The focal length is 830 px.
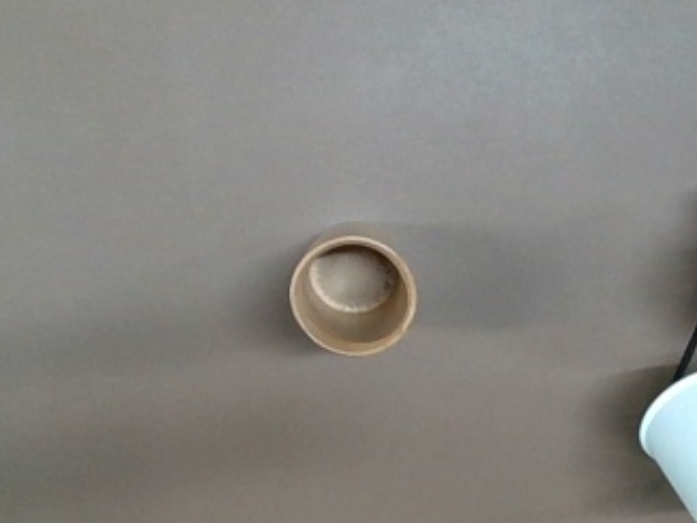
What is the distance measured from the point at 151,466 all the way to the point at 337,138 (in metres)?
0.312

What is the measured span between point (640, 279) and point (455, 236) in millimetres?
154

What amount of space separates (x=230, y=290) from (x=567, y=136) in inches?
11.52

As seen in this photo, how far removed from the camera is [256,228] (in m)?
0.662

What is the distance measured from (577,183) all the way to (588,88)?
0.073 m

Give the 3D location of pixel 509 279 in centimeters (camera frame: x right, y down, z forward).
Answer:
(13.0, 1.5, 66.5)

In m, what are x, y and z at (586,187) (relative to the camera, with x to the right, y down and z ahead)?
(0.188, -0.058, 0.653)

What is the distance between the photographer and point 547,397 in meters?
0.677

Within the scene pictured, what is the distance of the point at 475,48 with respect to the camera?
0.641m

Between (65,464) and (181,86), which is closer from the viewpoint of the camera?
(181,86)

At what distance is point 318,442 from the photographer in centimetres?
68.5

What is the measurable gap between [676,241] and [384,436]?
0.285 meters

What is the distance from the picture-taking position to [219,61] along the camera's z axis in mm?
646

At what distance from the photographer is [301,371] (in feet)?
2.223

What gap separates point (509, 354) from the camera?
67.3 cm

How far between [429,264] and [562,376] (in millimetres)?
145

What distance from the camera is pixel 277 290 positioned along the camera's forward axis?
66.9 cm

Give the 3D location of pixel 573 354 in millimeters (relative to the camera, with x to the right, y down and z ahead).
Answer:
(185, 77, 672)

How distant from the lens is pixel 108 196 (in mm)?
661
